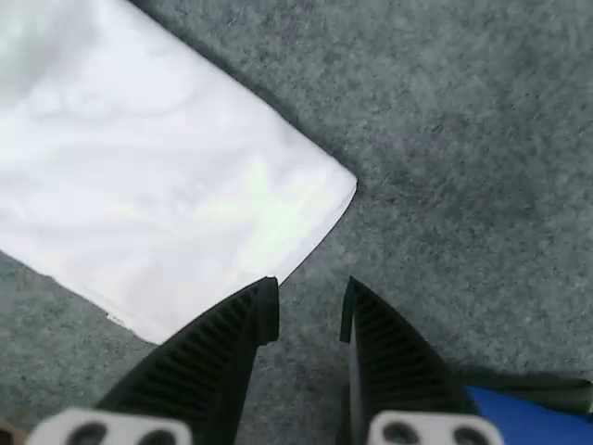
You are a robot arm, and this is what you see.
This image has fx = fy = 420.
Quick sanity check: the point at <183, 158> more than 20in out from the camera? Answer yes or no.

No.

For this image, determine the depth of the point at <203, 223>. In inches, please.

Approx. 9.2in.

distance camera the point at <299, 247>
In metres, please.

Approx. 0.243m.

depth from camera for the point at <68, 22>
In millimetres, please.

Approx. 198mm.

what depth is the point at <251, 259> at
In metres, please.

Approx. 0.243m.

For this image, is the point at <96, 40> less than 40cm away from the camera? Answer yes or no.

Yes.

